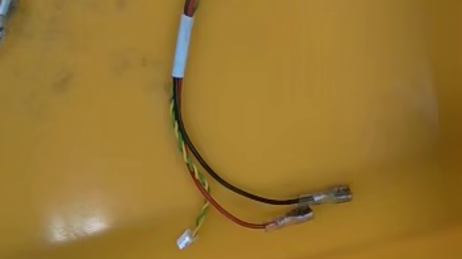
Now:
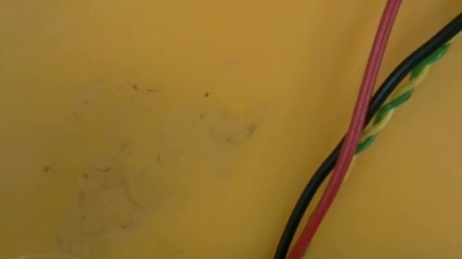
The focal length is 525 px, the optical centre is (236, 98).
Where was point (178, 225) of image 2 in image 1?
out of view
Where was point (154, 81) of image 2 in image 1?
out of view
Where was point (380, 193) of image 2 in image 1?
out of view
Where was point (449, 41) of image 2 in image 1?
out of view
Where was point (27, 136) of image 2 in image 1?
out of view
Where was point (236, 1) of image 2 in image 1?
out of view
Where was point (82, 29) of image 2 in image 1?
out of view
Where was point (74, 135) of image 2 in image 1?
out of view
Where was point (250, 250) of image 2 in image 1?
out of view
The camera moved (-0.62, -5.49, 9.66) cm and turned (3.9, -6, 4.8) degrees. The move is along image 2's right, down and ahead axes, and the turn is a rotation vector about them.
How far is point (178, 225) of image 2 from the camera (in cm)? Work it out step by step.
Match in image 1: out of view, so can't triangulate
Depth by eye ~ 9.2 cm
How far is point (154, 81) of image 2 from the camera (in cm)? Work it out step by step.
Match in image 1: out of view, so can't triangulate
Depth by eye ~ 8.3 cm
